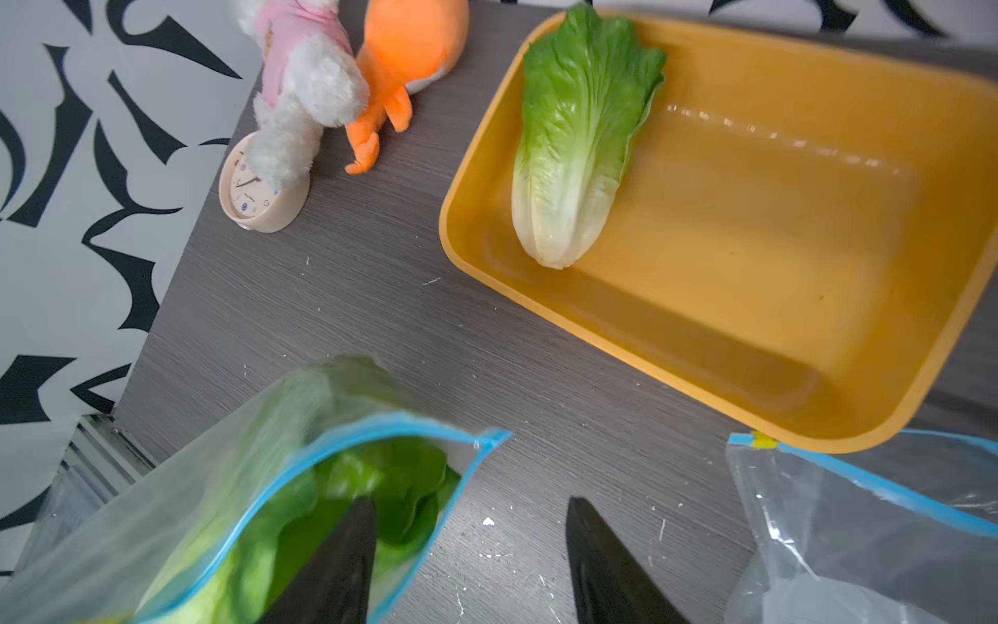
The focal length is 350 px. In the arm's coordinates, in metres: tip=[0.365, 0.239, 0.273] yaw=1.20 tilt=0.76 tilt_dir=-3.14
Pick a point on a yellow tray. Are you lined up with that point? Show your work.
Yellow tray: pixel (756, 271)
Where the gripper would land if lowered straight down: (571, 435)
Error right in the picture ≈ 0.160 m
Error up in the picture ≈ 0.129 m
Picture right, in the arm's axes = (cos(yaw), sin(yaw)) = (cos(1.20), sin(1.20)) = (0.362, 0.932)
Picture up, in the arm's axes = (-sin(yaw), cos(yaw)) = (-0.932, 0.362)
Move = error right · picture right + error up · picture up = 0.160 · (0.362, 0.932) + 0.129 · (-0.932, 0.362) = (-0.062, 0.196) m
Goal = tip + move = (0.365, 0.239) + (-0.062, 0.196) = (0.303, 0.435) m
Distance to move = √((-0.062)² + 0.196²) = 0.206 m
Lined up (within 0.02 m)? 0.206 ≥ 0.02, so no
